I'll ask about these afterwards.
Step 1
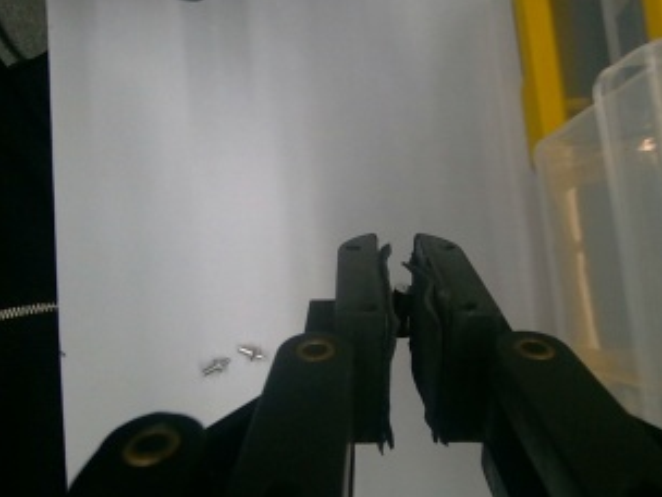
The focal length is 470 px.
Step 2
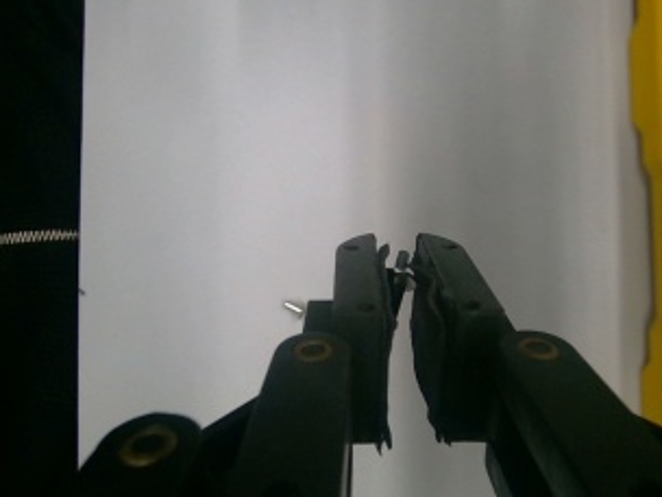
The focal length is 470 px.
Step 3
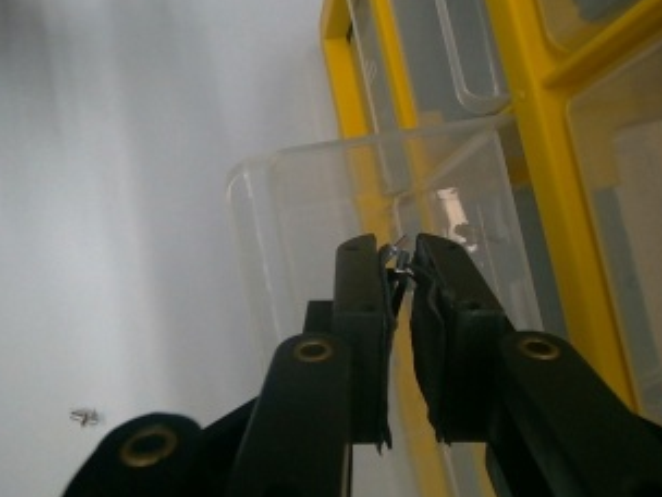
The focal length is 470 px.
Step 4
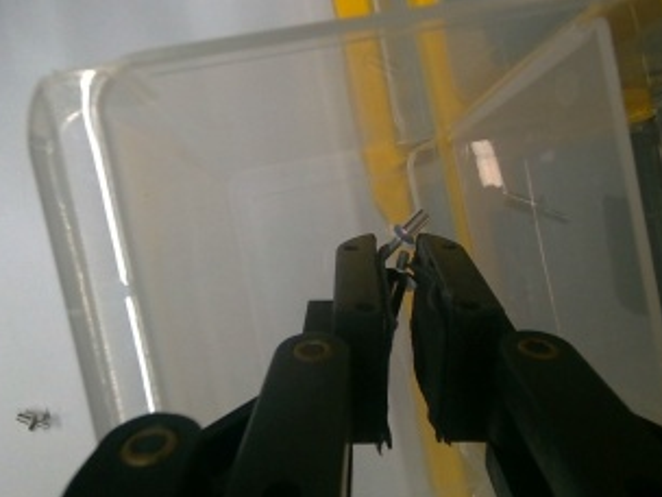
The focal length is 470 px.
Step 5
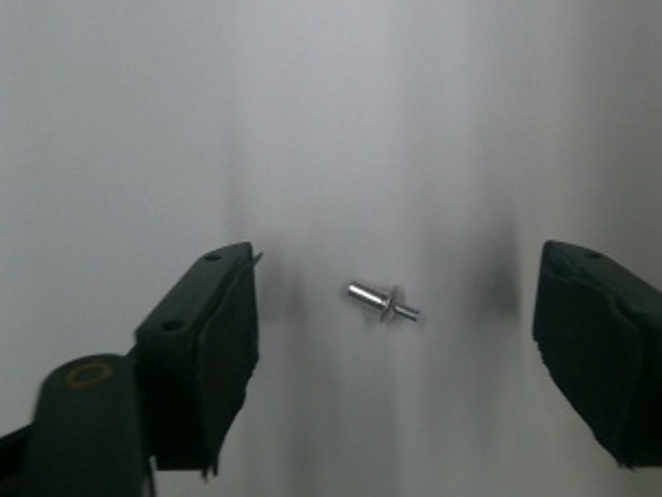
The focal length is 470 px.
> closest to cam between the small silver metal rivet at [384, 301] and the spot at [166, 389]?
Should be the spot at [166, 389].
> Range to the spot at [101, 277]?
11.4 centimetres.
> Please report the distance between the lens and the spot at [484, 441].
11.4 centimetres or so.
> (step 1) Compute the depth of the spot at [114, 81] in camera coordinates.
29.3 centimetres.
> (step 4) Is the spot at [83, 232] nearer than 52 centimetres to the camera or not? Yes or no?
yes
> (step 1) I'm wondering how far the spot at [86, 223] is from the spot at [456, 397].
27.1 centimetres
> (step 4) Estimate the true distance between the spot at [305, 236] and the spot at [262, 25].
My estimate is 11.4 centimetres.
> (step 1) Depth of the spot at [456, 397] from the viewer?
Close to 8.1 centimetres.
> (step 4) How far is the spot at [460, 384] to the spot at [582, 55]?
My estimate is 5.8 centimetres.
